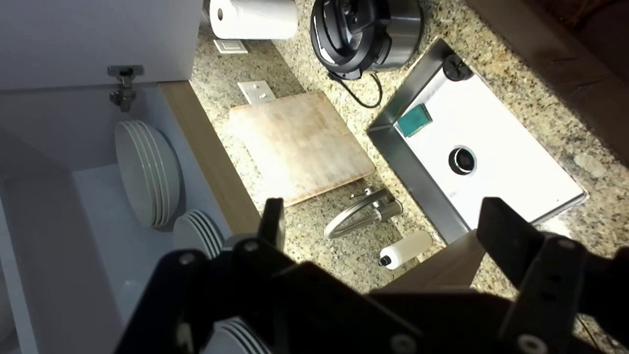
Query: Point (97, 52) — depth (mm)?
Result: 628
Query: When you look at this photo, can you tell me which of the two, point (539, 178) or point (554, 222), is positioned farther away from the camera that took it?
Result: point (539, 178)
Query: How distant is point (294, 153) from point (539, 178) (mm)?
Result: 694
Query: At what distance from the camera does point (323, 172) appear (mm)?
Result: 1127
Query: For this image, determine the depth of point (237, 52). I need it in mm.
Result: 1364
